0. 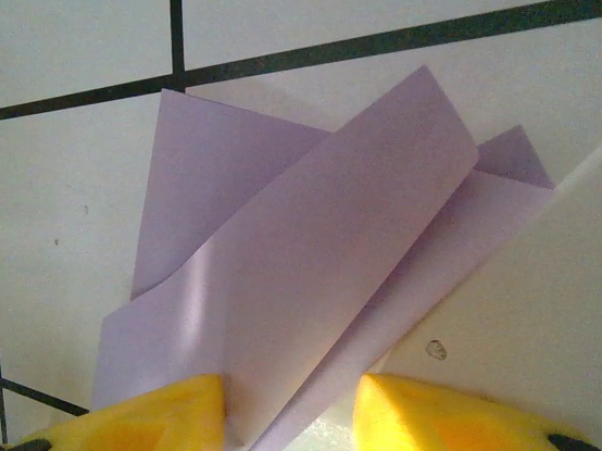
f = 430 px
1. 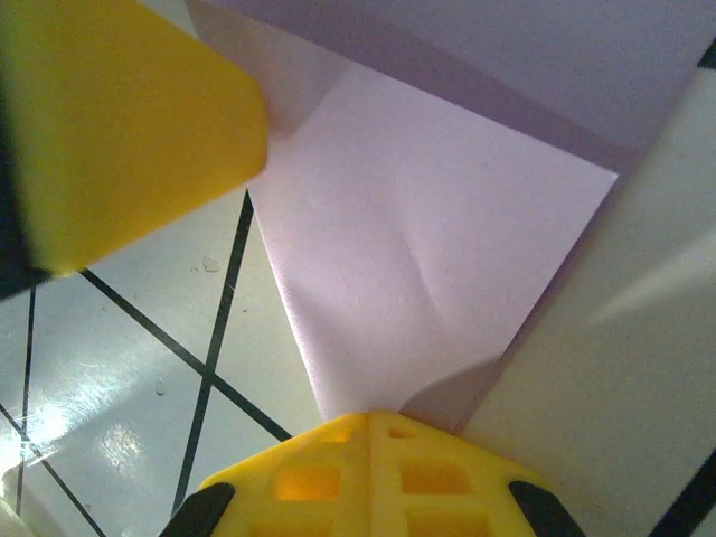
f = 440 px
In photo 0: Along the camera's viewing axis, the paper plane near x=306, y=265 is 8.9 cm out.
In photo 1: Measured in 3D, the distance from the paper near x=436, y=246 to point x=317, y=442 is 4.1 cm.
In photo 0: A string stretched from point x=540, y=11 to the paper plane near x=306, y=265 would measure 6.0 cm.
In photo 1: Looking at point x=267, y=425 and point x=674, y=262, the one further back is point x=267, y=425.
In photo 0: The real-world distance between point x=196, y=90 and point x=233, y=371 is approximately 6.8 cm.
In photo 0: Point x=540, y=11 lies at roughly 7.1 cm from the camera.
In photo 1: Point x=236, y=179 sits 7.4 cm from the camera.
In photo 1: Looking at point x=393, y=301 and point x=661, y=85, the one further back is point x=393, y=301.
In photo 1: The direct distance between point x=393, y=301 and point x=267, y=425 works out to 5.0 cm.
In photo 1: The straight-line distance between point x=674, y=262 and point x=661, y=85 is 2.5 cm.
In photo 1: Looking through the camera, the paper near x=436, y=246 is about 8.2 cm away.
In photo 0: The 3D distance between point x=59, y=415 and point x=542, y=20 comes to 17.4 cm.
